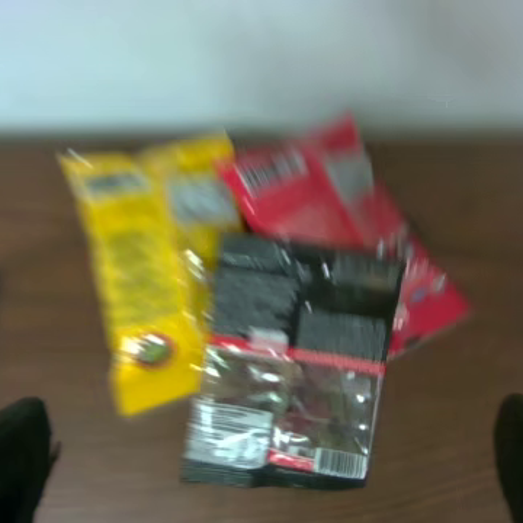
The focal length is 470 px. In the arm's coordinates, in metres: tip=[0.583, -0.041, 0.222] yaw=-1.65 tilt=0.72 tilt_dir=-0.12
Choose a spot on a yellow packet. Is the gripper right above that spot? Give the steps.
Yellow packet: at (140, 266)
Where the gripper would land: (253, 411)
Error right in the picture ≈ -0.074 m
Error up in the picture ≈ 0.088 m
Picture right, in the arm's axes = (cos(yaw), sin(yaw)) = (cos(-1.65), sin(-1.65)) = (-0.079, -0.997)
Picture up, in the arm's axes = (-sin(yaw), cos(yaw)) = (0.997, -0.079)
Move = error right × picture right + error up × picture up = -0.074 × (-0.079, -0.997) + 0.088 × (0.997, -0.079) = (0.094, 0.067) m
Target = tip + move = (0.583, -0.041) + (0.094, 0.067) = (0.677, 0.026) m
Length of the move = √(0.094² + 0.067²) = 0.115 m
Lined up (within 0.02 m)? 0.115 ≥ 0.02, so no
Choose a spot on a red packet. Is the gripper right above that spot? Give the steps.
Red packet: at (310, 196)
Where the gripper would land: (253, 411)
Error right in the picture ≈ 0.035 m
Error up in the picture ≈ 0.139 m
Picture right, in the arm's axes = (cos(yaw), sin(yaw)) = (cos(-1.65), sin(-1.65)) = (-0.079, -0.997)
Picture up, in the arm's axes = (-sin(yaw), cos(yaw)) = (0.997, -0.079)
Move = error right × picture right + error up × picture up = 0.035 × (-0.079, -0.997) + 0.139 × (0.997, -0.079) = (0.136, -0.046) m
Target = tip + move = (0.583, -0.041) + (0.136, -0.046) = (0.719, -0.087) m
Length of the move = √(0.136² + (-0.046)²) = 0.144 m
Lined up (within 0.02 m)? 0.144 ≥ 0.02, so no
